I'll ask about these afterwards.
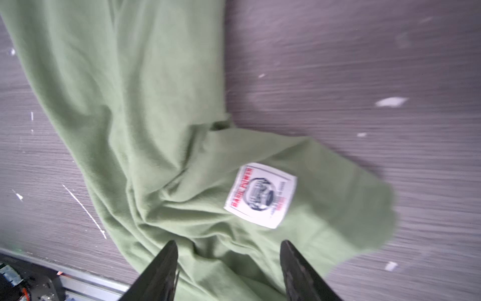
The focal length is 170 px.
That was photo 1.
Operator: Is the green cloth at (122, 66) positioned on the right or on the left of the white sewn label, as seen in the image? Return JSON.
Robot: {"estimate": "left"}
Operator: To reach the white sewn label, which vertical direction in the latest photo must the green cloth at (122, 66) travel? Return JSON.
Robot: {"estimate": "down"}
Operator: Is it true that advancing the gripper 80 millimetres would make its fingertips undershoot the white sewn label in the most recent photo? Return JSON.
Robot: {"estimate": false}
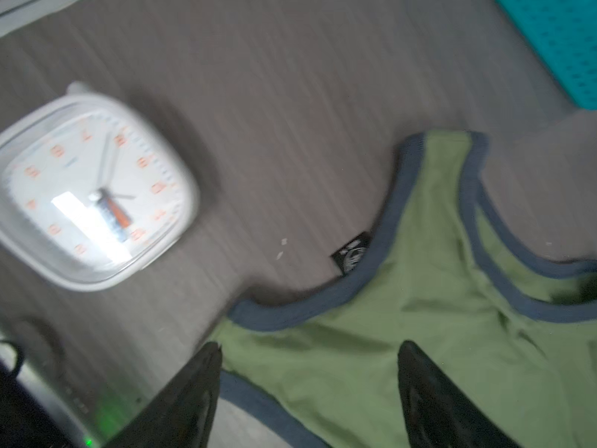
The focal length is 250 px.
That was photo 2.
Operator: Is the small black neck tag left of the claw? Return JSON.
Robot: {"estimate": false}
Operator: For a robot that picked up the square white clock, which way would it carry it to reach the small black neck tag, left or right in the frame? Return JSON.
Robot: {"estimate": "right"}
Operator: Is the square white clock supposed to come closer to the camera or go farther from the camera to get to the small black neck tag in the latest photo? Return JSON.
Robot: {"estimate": "farther"}
